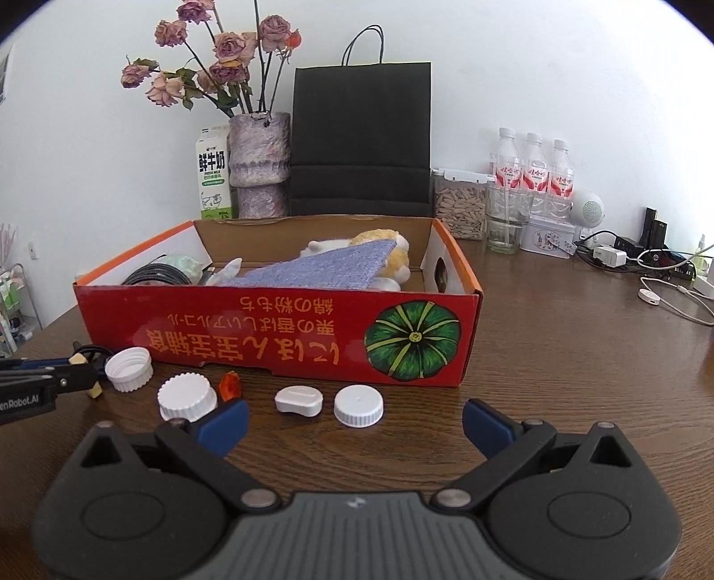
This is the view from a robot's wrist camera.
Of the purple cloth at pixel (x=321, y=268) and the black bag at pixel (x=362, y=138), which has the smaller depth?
the purple cloth

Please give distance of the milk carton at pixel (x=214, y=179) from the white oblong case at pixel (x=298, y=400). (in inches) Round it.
24 inches

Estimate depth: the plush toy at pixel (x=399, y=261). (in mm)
313 millimetres

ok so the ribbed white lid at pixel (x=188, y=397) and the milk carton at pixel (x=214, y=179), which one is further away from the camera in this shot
the milk carton

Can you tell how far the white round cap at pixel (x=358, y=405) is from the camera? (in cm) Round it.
19 centimetres

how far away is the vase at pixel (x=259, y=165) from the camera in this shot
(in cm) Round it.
56 centimetres

